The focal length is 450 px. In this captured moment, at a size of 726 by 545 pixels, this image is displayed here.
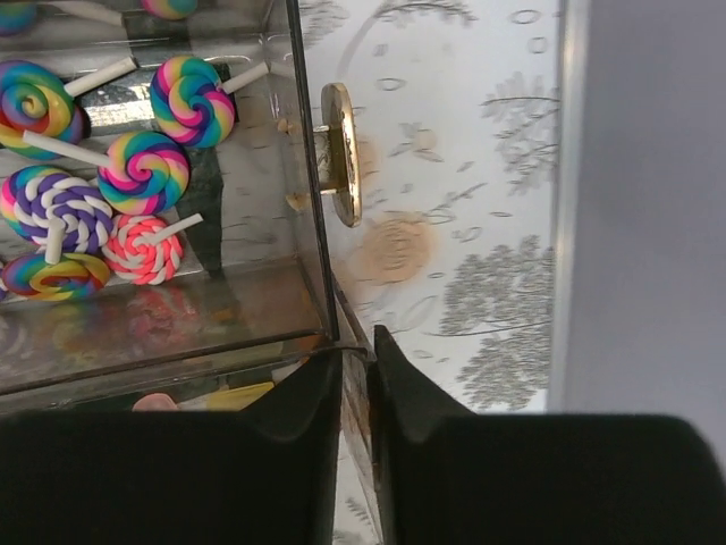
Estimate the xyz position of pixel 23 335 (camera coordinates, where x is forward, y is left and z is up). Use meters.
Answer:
(0.132, 0.102, -0.017)

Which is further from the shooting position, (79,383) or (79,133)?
(79,133)

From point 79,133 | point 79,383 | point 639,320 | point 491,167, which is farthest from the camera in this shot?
point 639,320

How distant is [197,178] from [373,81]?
68mm

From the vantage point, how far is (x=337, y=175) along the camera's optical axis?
0.140 metres

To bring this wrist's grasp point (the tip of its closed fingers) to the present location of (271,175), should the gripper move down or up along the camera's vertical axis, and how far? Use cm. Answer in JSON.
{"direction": "up", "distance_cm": 5.4}

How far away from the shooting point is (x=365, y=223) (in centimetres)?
17.1

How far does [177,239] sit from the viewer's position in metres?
0.150

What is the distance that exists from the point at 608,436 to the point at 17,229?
0.529ft

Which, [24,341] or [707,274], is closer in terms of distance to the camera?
[24,341]

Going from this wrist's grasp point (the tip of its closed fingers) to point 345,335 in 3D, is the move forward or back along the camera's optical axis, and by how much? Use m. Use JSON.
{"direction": "back", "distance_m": 0.021}

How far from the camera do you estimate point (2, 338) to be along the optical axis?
13.0cm

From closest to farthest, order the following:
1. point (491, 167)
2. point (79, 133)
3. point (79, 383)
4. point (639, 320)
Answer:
point (79, 383) < point (79, 133) < point (491, 167) < point (639, 320)

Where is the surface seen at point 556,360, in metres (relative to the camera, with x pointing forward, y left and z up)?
(0.222, -0.096, -0.041)

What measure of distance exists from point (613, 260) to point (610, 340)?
4.3cm

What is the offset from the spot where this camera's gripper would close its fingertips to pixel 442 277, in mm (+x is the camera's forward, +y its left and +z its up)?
(39, -35, 19)

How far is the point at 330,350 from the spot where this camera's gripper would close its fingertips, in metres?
0.033

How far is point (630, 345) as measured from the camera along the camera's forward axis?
22.0cm

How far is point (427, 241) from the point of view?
0.592 ft

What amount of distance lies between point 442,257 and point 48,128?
0.462 ft

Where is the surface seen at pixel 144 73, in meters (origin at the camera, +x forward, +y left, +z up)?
(0.134, 0.067, 0.062)

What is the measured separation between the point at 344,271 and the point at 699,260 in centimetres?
14.5

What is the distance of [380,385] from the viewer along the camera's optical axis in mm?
98

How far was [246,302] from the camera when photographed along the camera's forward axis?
0.140 m

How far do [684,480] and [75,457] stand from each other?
0.044m

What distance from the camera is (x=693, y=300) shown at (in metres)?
0.187

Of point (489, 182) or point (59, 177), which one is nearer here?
point (59, 177)
